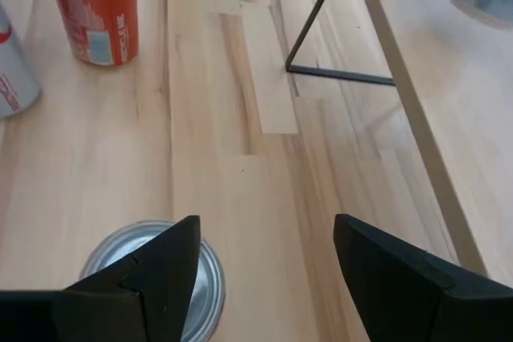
### Check whether the can seen at (99, 20) sits less than 20 in away from the jaw tips.
yes

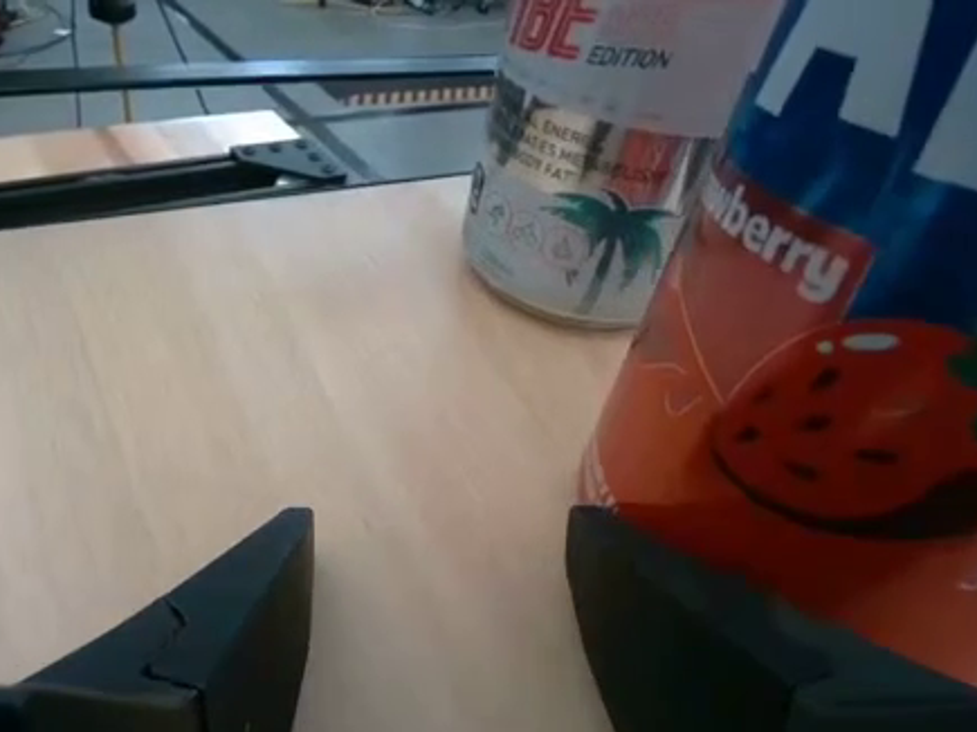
### Check whether the can seen at (847, 441) sits less than 5 in away from the jaw tips.
yes

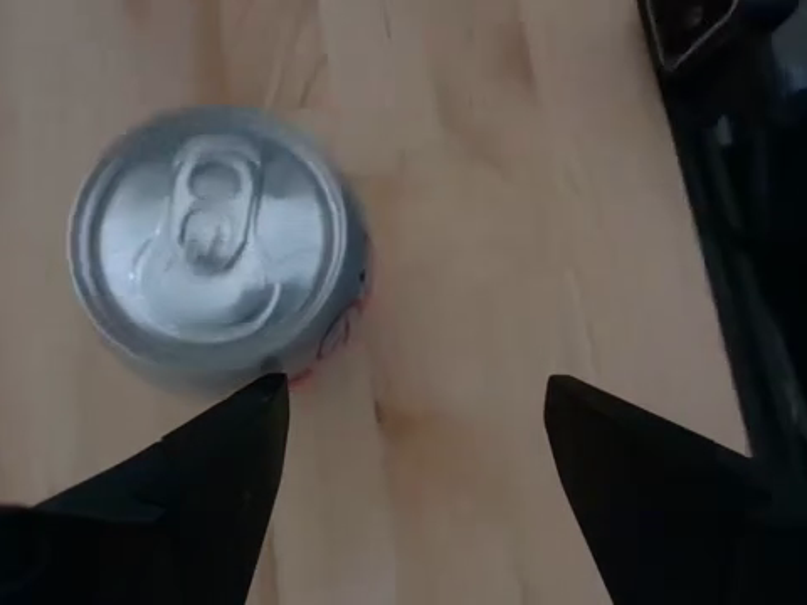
### Check whether the can sits less than 3 in away from the jaw tips.
yes

